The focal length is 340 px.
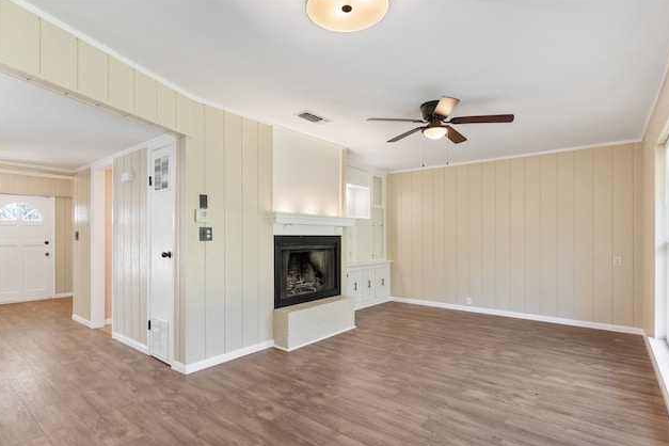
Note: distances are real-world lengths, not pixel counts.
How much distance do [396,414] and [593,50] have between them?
10.0 feet

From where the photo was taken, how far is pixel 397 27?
7.31 ft

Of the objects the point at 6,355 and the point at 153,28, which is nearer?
the point at 153,28

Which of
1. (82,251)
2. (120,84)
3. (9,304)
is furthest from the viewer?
(9,304)

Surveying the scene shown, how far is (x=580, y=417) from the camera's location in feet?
8.43

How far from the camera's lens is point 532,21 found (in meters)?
2.18

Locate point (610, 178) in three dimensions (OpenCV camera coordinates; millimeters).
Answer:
(4032, -646, 5027)

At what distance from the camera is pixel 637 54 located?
2.54m

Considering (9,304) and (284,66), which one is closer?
(284,66)

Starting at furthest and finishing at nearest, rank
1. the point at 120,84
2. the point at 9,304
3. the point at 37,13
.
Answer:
the point at 9,304
the point at 120,84
the point at 37,13

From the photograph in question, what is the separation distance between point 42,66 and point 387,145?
13.2ft

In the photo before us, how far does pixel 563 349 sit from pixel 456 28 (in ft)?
12.7

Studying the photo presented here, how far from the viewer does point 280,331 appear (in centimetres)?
409

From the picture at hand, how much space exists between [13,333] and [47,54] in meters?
4.46

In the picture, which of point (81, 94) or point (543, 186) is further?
point (543, 186)

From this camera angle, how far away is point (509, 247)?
5.84m

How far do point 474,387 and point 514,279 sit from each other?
10.7 feet

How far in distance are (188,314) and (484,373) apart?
117 inches

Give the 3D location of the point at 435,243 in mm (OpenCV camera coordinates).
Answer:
(1952, 401, 6627)

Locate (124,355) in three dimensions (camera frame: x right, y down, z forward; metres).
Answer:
(-2.39, 1.51, 3.91)

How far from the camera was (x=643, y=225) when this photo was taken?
4.55 meters

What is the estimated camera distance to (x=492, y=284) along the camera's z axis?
598 centimetres

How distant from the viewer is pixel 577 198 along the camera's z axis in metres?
5.26
